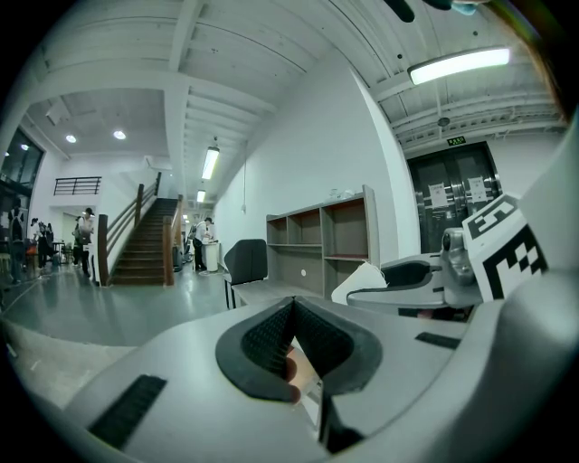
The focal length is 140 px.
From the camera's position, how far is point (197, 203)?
4176 mm

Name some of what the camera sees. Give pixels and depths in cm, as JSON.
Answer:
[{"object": "ball", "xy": [303, 272], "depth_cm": 101.9}]

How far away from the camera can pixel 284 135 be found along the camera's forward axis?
4.020 ft

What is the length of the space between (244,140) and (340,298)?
275.8 cm

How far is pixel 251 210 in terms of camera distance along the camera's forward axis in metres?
1.851

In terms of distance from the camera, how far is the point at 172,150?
5.802ft

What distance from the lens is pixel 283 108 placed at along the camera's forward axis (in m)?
1.251

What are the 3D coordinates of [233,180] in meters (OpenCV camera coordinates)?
(-1.160, -1.030, 2.615)

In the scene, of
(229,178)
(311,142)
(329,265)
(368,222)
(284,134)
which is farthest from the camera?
(229,178)

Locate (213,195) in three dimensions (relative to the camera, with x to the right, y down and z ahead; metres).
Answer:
(-2.626, -1.177, 4.236)

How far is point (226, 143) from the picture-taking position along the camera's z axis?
2134 mm

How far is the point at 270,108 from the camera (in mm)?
1341

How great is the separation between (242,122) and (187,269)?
13.280 feet

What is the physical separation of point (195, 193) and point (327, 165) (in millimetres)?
4689

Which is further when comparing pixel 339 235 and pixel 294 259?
pixel 294 259

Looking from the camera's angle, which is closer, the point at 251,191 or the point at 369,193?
the point at 369,193

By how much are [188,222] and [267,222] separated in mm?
4335

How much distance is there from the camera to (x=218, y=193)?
12.971 ft
